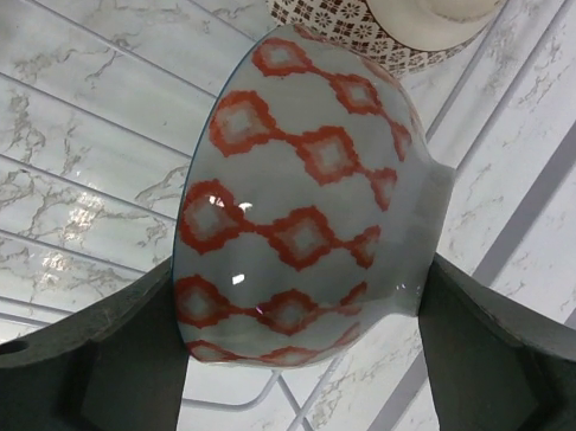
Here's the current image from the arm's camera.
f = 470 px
The spot at <256, 396> — depth in centimetres? Round it. Leave out the unit. -> 32
Of the spot at <126, 147> and the spot at <350, 57>, which lies nearer to the camera? -> spot at <350, 57>
Which is farther out, the spot at <517, 259> or the spot at <70, 197>? -> spot at <517, 259>
What's the distance from my viewpoint to the spot at <215, 129> in centimetres? Round it. Leave out the unit. -> 11
I want to know how far the spot at <456, 329> is from the camera. Measure in centimetres. Round it. Leave out the unit. -> 10
What is the Euclidean distance between the spot at <456, 329> and the spot at <70, 197> in centimetres? Round it. Leave out the unit. -> 19
